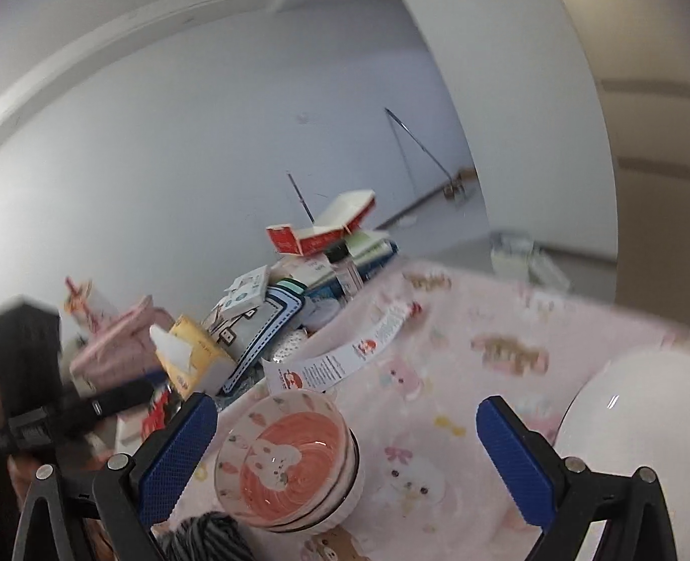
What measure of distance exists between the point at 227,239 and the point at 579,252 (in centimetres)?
235.0

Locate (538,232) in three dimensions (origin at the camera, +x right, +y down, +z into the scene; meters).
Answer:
(1.137, -0.303, 1.560)

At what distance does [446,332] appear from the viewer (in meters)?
0.37

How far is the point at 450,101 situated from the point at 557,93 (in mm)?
2381

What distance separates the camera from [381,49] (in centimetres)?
250.1

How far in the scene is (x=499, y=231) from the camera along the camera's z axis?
59.88 inches

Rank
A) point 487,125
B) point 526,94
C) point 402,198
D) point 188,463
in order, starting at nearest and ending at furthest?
point 188,463 < point 526,94 < point 487,125 < point 402,198

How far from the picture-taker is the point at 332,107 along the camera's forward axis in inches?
95.57

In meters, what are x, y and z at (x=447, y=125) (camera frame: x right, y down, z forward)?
(1.155, -1.781, 3.076)

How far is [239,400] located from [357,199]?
50.7 cm

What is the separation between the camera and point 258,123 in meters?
2.15

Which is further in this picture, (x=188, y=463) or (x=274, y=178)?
(x=274, y=178)

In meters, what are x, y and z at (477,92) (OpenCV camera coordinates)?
(0.704, -1.029, 1.335)

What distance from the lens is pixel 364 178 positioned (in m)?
2.72

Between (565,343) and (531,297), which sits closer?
(565,343)

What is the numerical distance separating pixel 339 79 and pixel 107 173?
6.818 ft

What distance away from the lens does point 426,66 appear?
2.78m

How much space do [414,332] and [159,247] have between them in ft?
6.96

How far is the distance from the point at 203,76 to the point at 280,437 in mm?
2551

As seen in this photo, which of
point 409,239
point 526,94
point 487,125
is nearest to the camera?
point 526,94

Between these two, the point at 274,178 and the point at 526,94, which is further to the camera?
the point at 274,178

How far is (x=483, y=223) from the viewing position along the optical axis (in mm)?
2235

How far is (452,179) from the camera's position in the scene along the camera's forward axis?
10.451 feet
